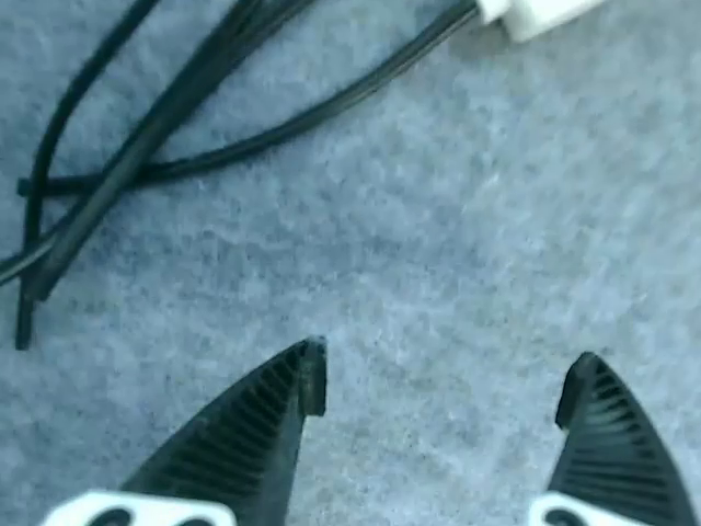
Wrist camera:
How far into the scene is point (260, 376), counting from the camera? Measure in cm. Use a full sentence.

The distance between the lens and point (260, 376) is 10.6 centimetres.

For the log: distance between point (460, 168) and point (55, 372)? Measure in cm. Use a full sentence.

Going straight from point (460, 168) to point (55, 372) covers 12.4 centimetres.

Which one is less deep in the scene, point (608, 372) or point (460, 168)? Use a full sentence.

Looking at point (608, 372) and point (460, 168), what sits nearer the lens is point (608, 372).

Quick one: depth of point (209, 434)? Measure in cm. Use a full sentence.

The photo places point (209, 434) at a depth of 9.1 centimetres.

